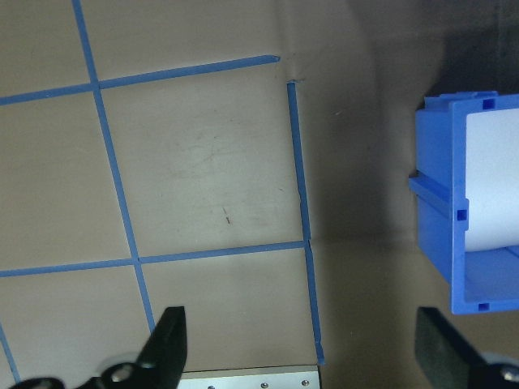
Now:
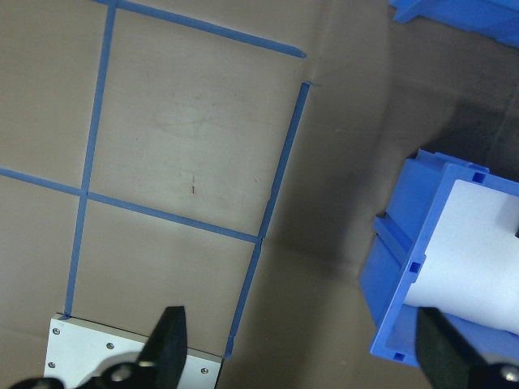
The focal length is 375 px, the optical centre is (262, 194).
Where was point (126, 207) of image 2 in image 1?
[176, 259]
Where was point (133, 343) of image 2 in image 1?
[229, 379]
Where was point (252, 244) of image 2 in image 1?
[301, 249]
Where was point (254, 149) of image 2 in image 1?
[268, 162]
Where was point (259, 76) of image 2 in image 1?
[246, 94]
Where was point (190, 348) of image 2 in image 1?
[283, 365]
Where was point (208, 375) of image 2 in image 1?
[310, 386]
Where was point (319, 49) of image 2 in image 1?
[289, 47]
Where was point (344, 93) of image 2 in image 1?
[329, 76]
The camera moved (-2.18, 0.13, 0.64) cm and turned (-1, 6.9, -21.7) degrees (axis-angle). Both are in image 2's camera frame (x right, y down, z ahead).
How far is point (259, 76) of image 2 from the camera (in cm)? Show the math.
Match in image 1: (246, 94)
Lens distortion: small
Corrected for the turn = (246, 94) rotated by (1, -6.9, 21.7) degrees = (241, 79)
Disparity in x = 241 − 259 = -18 px
Pixels from centre = 241 − 262 = -21 px
Depth = (focal length × move right − pixels from centre × move ahead) / disparity = (375 × (-2.18) − (-21) × 0.64) / (-18) = (-817.5 − (-13.44)) / (-18) = -804.06 / (-18) = 44.7 cm
